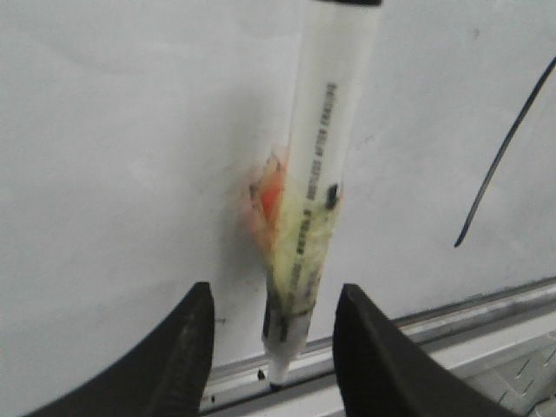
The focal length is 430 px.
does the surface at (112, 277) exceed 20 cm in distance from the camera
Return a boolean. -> False
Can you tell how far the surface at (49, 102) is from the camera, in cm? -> Roughly 9.1 cm.
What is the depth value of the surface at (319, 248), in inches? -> Roughly 4.5 in.
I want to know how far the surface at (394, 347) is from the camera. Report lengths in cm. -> Roughly 8.2 cm.
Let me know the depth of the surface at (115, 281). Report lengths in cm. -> Roughly 12.1 cm.
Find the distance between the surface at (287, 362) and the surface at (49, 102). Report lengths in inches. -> Roughly 4.0 in.
